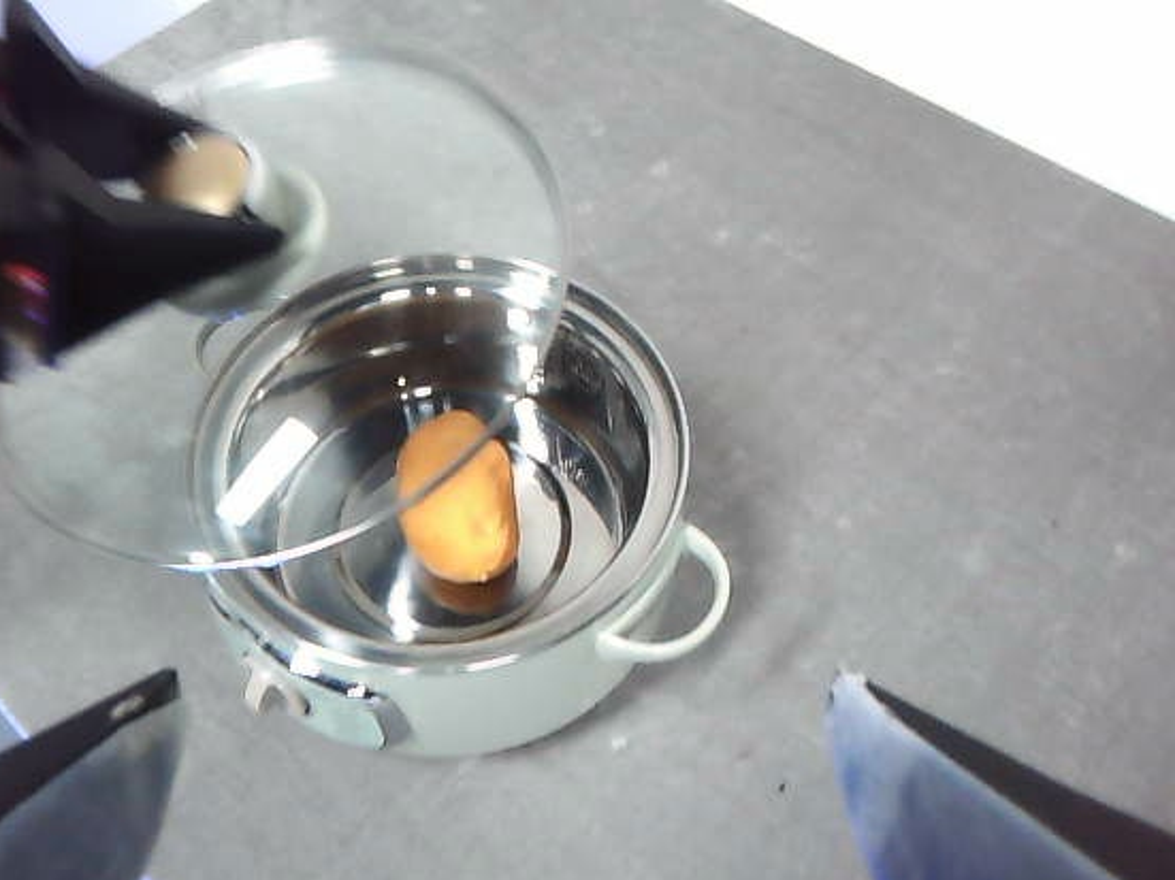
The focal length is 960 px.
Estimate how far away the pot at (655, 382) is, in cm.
49.6
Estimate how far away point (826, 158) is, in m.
0.74
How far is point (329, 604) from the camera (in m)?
0.50
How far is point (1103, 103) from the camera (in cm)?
68.2
